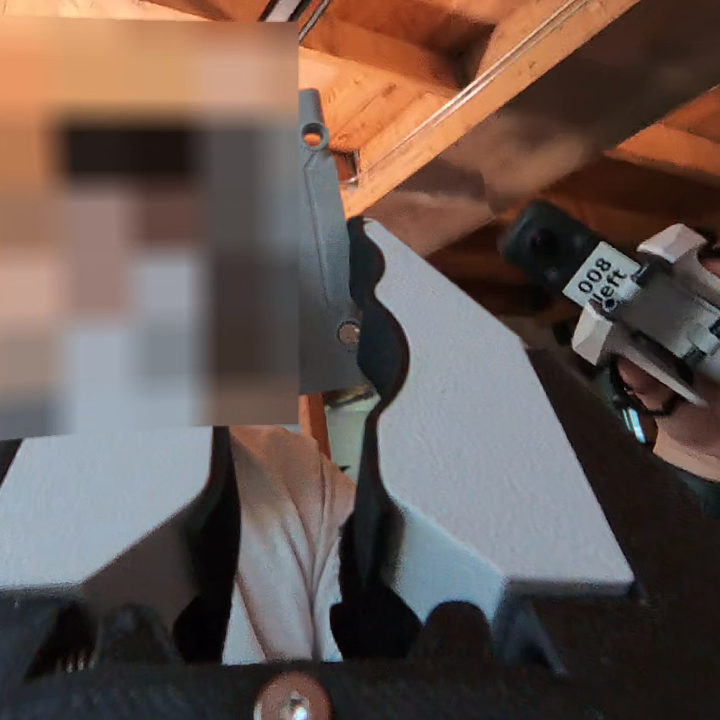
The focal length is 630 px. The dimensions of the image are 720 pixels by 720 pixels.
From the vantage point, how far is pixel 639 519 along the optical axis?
76mm

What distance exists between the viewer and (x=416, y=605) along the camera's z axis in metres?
0.08

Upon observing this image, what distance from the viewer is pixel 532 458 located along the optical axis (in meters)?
0.08

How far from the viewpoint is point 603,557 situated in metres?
0.07

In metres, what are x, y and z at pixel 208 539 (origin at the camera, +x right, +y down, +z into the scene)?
(-0.018, 0.020, 0.075)

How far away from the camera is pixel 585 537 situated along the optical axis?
0.07 meters

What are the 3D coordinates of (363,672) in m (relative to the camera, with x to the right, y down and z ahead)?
(0.000, 0.025, 0.058)

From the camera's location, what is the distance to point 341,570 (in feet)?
1.58

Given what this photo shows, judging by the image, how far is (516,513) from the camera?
75 mm

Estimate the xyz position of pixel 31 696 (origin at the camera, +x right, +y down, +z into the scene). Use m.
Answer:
(-0.027, 0.027, 0.053)

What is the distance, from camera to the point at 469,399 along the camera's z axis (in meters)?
0.09

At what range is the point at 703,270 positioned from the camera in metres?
0.27
